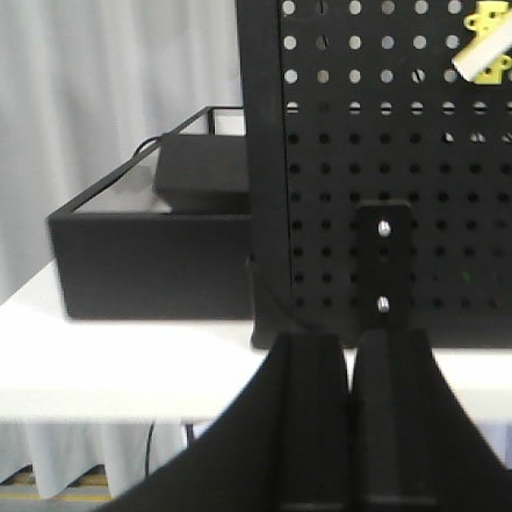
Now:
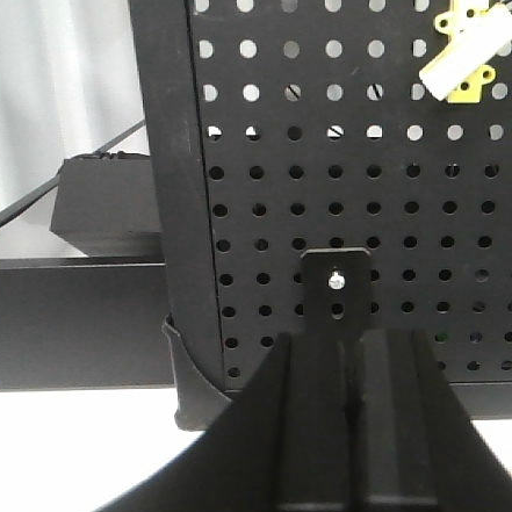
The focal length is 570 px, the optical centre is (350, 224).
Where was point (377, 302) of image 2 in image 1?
[416, 247]
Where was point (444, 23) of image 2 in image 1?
[472, 23]
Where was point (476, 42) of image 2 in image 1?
[497, 37]
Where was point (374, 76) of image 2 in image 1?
[417, 63]
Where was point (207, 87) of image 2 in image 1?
[290, 72]
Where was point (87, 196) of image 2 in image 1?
[182, 163]
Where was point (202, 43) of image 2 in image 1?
[288, 38]
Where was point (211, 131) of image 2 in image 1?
[291, 106]
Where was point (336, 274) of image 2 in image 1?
[383, 223]
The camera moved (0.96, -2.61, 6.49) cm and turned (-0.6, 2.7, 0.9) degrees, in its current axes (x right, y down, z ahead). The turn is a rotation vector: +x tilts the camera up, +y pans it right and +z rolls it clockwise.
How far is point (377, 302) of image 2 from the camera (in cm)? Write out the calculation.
Same point in image 1: (416, 247)
Lens distortion: small
Without the rotation = (416, 247) rotated by (0.6, -2.7, -0.9) degrees = (389, 240)
Disparity in y = 240 - 302 = -62 px
Pixels from centre = 240 - 224 = 16 px
Depth = (focal length * move down - pixels from centre * move ahead) / disparity = (570 * (-2.61) - 16 * 6.49) / (-62) = (-1487.7 - 103.84) / (-62) = -1591.54 / (-62) = 25.7 cm
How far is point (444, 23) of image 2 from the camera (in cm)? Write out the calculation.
Same point in image 1: (472, 23)
Lens distortion: small
Without the rotation = (472, 23) rotated by (0.6, -2.7, -0.9) degrees = (441, 16)
Disparity in y = 16 - 23 = -7 px, too small to triangulate
Depth by eye ≈ 21.2 cm
